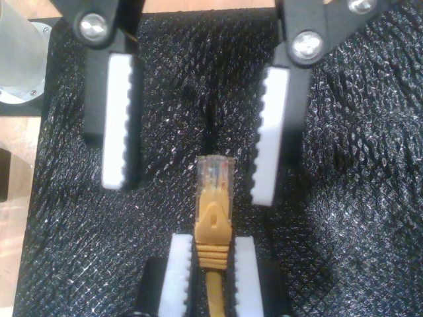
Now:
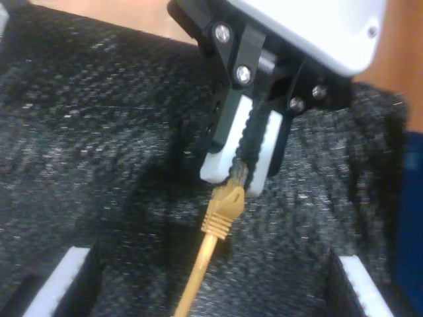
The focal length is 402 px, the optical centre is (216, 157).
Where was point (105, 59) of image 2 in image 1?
[149, 52]
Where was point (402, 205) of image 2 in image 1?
out of view
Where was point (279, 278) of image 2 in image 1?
[402, 269]
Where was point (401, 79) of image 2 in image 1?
out of view
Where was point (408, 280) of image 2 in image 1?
out of view
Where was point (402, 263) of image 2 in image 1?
out of view
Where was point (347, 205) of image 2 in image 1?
out of view
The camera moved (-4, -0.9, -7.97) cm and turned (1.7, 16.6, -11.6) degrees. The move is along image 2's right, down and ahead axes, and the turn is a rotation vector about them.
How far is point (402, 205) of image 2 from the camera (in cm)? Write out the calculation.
Same point in image 1: out of view, so can't triangulate
Depth by eye ~ 50.7 cm
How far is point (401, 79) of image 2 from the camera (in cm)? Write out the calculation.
Same point in image 1: out of view, so can't triangulate
Depth by eye ~ 72.7 cm
